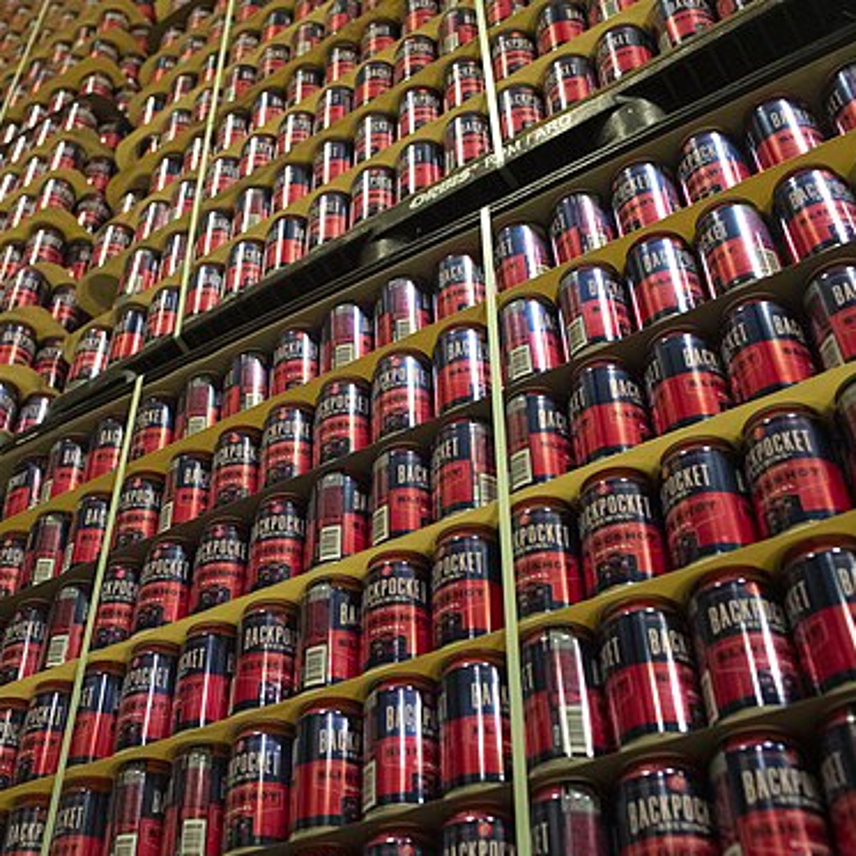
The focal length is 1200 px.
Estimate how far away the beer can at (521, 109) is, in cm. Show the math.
Endpoints: (514, 84), (514, 140)
Physical size ≈ 13.7 cm
Size in pixels = 140 - 84 = 56 px
Distance from the camera = focal length * physical size / size in pixels = 1200 * 13.7 / 56 = 293.6 cm
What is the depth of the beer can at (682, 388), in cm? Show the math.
Endpoints: (669, 332), (695, 423)
Physical size ≈ 15.4 cm
Size in pixels = sqrt((695 - 669)^2 + (423 - 332)^2) = 95 px
Distance from the camera = focal length * physical size / size in pixels = 1200 * 15.4 / 95 = 194.5 cm
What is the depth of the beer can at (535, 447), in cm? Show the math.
Endpoints: (534, 391), (540, 483)
Physical size ≈ 16.0 cm
Size in pixels = sqrt((540 - 534)^2 + (483 - 391)^2) = 92 px
Distance from the camera = focal length * physical size / size in pixels = 1200 * 16.0 / 92 = 208.7 cm
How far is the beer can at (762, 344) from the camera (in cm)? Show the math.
Endpoints: (746, 299), (778, 390)
Physical size ≈ 15.1 cm
Size in pixels = sqrt((778 - 746)^2 + (390 - 299)^2) = 96 px
Distance from the camera = focal length * physical size / size in pixels = 1200 * 15.1 / 96 = 188.8 cm
